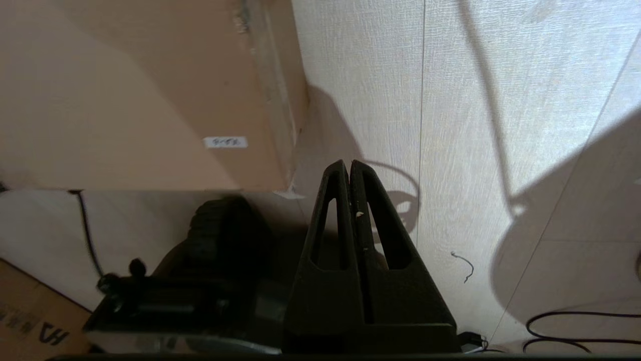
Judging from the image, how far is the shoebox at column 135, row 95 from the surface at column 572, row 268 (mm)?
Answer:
roughly 673mm
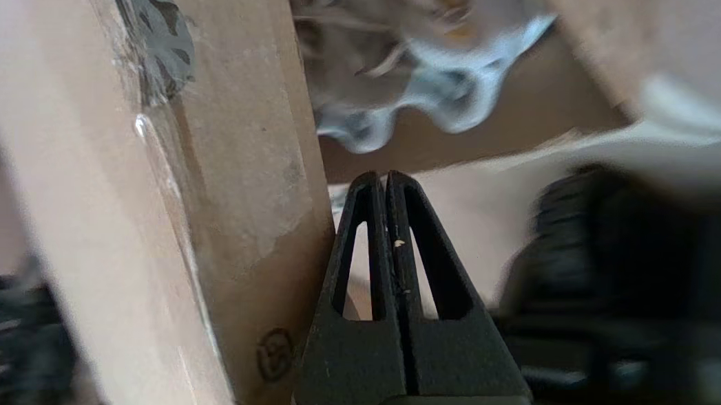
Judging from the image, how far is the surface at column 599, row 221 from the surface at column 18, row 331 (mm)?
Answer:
roughly 529mm
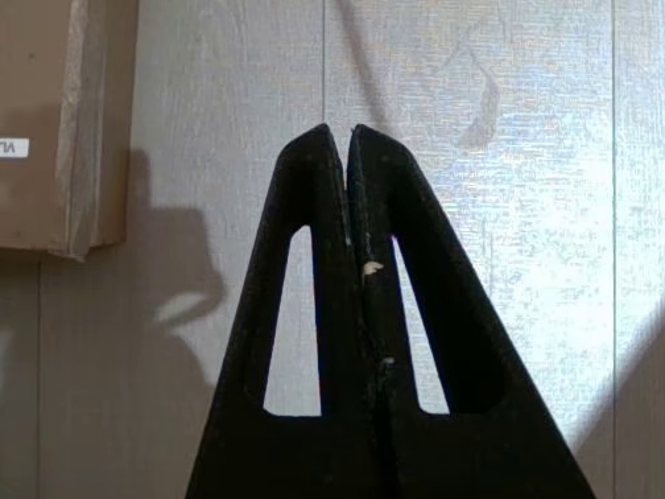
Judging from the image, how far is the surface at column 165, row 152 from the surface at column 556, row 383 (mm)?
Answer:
roughly 306mm
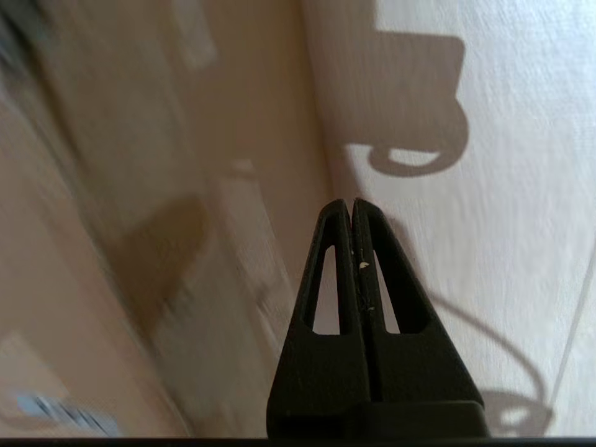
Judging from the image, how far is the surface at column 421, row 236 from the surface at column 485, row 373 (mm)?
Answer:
roughly 130mm
